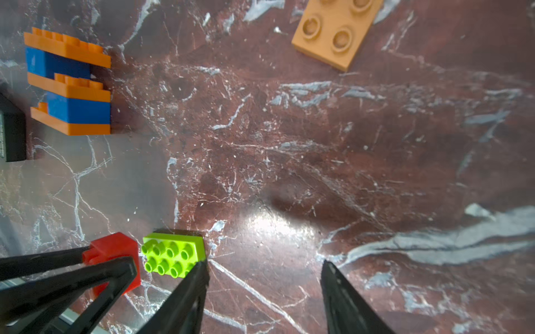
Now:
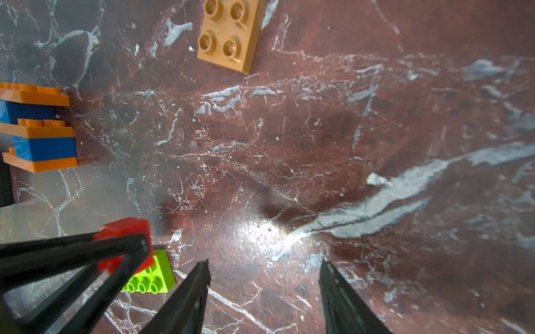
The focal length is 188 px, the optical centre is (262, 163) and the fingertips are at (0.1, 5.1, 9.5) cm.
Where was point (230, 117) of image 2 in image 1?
[311, 115]
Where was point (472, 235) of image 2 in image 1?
out of view
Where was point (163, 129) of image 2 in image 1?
[224, 113]
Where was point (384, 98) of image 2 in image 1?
[512, 127]
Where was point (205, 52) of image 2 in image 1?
[306, 38]
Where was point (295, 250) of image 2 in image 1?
[359, 264]
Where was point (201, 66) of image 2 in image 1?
[287, 52]
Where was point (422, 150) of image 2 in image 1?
out of view
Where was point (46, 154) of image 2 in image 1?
[82, 117]
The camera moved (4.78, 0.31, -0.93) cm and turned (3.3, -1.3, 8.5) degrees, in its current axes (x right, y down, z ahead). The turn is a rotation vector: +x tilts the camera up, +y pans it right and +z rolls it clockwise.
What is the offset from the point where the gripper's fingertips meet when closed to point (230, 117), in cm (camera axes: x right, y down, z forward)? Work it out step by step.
In image 1: (311, 115)
Lens distortion: small
Corrected for the turn = (311, 115) rotated by (-3.3, 1.3, -8.5) degrees = (308, 119)
Shift in x = 308 - 230 = 78 px
Pixels from centre = 308 - 262 = 46 px
Depth = (focal length * move right - pixels from centre * move ahead) / shift = (188 * 4.78 - 46 * (-0.93)) / 78 = (898.64 - (-42.78)) / 78 = 941.42 / 78 = 12.1 cm
Right of the camera: about -2.1 cm
Down from the camera: about -2.8 cm
Offset = (right, down, depth) - fingertips = (-2.1, -2.8, 12.1) - (0.1, 5.1, 9.5) = (-2.2, -7.9, 2.6) cm
Between the fingers? no
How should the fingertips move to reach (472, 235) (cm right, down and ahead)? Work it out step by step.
In image 1: out of view, so can't triangulate
Depth: about 8.2 cm
Right of the camera: about 9.2 cm
Down from the camera: about 2.9 cm
Offset = (right, down, depth) - fingertips = (9.2, 2.9, 8.2) - (0.1, 5.1, 9.5) = (9.1, -2.2, -1.3) cm
Between the fingers? no
